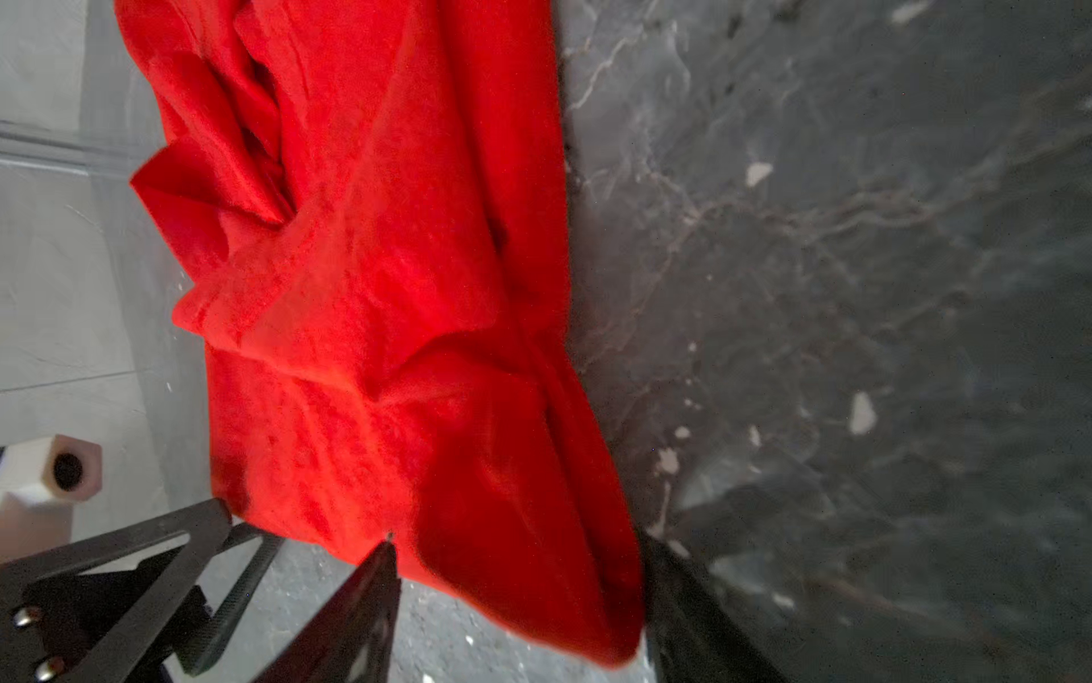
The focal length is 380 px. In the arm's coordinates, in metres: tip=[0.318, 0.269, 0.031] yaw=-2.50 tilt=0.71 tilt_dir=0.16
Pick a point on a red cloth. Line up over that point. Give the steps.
Red cloth: at (365, 143)
Where the gripper would land: (565, 516)
Error right in the picture ~ -0.048 m
Error up in the picture ~ 0.097 m
Picture right, in the arm's axes = (cos(yaw), sin(yaw)) = (cos(-2.50), sin(-2.50)) = (-0.801, -0.598)
Picture up, in the arm's axes = (-sin(yaw), cos(yaw)) = (0.598, -0.801)
Move = error right * picture right + error up * picture up = -0.048 * (-0.801, -0.598) + 0.097 * (0.598, -0.801) = (0.096, -0.049) m
New position = tip + move = (0.318, 0.269) + (0.096, -0.049) = (0.414, 0.220) m
Distance to move = sqrt(0.096**2 + (-0.049)**2) = 0.108 m
Lined up before the move (within 0.02 m)? 0.108 >= 0.02, so no
